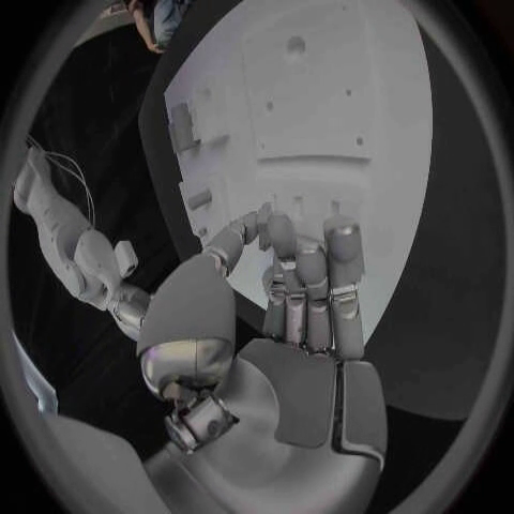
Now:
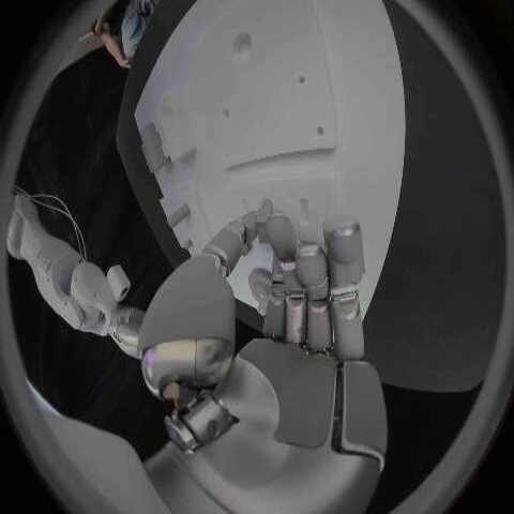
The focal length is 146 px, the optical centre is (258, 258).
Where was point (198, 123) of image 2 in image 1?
[235, 111]
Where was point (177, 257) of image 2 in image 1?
[186, 247]
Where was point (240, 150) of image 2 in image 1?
[278, 144]
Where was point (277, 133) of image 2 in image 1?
[318, 135]
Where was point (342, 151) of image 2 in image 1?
[374, 164]
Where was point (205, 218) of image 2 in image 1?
[227, 208]
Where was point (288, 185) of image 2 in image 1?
[322, 186]
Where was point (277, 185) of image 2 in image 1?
[312, 185]
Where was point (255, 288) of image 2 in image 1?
[270, 286]
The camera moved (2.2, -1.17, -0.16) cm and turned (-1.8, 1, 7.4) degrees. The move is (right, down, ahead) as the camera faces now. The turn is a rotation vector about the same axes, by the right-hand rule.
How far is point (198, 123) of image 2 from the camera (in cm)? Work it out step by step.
In image 1: (235, 111)
Lens distortion: too large to triangulate
Depth by eye ≈ 12.8 cm
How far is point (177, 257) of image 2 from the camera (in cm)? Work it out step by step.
In image 1: (186, 247)
Lens distortion: too large to triangulate
Depth by eye ≈ 39.9 cm
